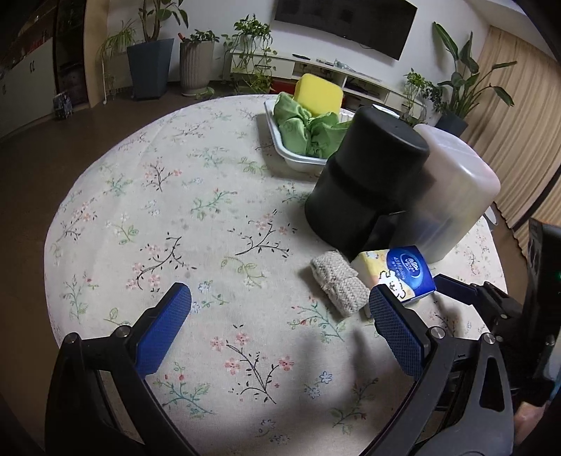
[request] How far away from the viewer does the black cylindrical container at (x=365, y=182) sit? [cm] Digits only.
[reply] 15.2
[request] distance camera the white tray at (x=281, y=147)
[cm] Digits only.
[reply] 22.6
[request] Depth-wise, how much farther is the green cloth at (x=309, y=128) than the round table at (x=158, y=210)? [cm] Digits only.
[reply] 6.6
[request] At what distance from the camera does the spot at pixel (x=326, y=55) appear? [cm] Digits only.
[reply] 158.8
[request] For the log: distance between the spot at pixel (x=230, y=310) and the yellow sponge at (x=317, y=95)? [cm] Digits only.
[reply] 27.7
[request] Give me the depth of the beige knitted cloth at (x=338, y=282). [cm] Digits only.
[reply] 15.2
